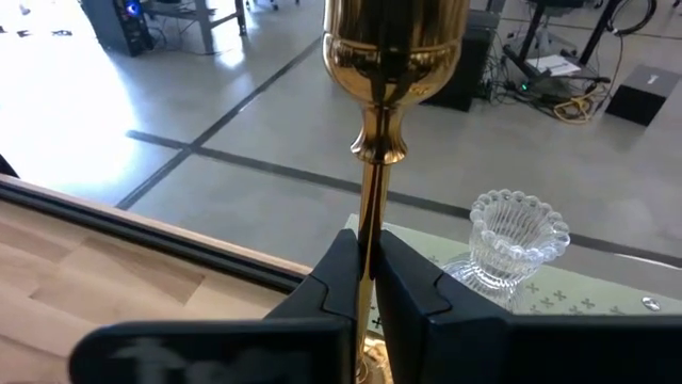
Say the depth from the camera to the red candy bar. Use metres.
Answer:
I can't find the red candy bar in this picture.
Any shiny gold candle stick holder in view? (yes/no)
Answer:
yes
